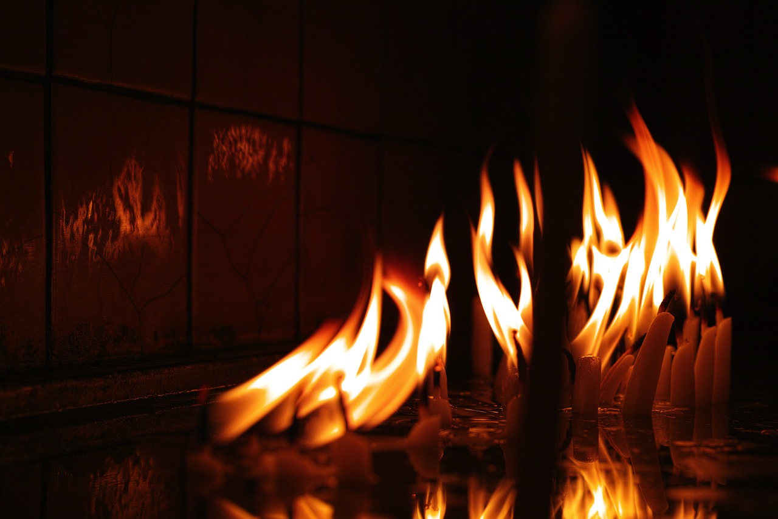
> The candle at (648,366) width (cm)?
approx. 1.8cm
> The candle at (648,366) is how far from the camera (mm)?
approx. 822mm
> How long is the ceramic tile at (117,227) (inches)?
approx. 7.7in
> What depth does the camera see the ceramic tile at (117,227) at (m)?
approx. 0.930m
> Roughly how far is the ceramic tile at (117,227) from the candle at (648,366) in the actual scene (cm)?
approx. 40.5cm
